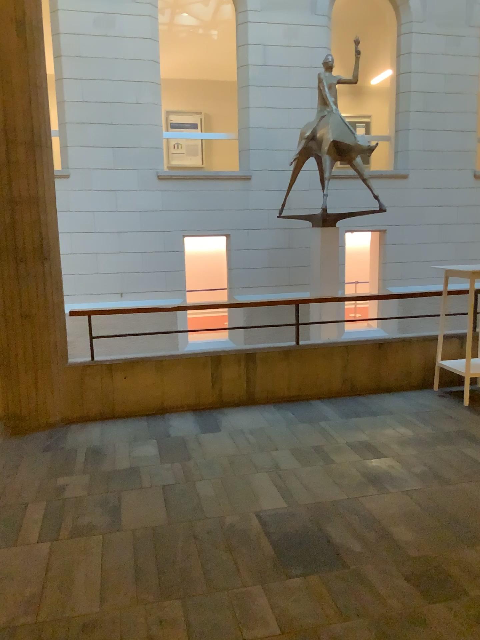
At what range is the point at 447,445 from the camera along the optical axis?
12.3 ft

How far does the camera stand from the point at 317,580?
2.34 metres

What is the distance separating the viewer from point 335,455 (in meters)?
3.65

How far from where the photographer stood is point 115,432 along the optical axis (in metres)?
4.16

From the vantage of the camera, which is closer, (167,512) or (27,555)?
(27,555)

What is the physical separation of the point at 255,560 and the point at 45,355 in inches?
99.9

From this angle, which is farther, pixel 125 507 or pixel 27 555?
pixel 125 507

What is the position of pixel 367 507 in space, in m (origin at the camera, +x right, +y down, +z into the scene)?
(0.71, 1.08, 2.94)

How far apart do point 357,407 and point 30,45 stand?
3.88 m

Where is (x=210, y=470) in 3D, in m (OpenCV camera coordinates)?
(-0.19, 1.02, 3.46)

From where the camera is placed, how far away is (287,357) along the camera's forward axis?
4883mm

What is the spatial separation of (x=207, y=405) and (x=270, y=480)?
151 cm

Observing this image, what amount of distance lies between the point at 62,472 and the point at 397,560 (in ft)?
7.01

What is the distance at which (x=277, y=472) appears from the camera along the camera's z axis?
3404 millimetres

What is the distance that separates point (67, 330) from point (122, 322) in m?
0.46

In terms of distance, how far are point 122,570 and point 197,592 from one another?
0.39 meters

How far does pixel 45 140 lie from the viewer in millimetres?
4074

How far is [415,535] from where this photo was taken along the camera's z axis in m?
2.67

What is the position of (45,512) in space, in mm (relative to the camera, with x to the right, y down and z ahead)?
(-1086, 1117, 2973)

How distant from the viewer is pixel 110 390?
4.50 metres
